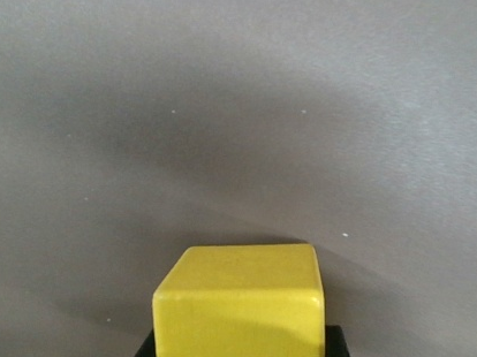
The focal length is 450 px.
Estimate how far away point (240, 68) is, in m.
0.16
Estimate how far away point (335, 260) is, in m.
0.17
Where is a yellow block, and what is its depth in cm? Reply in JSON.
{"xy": [239, 311], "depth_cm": 12.9}
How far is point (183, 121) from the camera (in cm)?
16.6
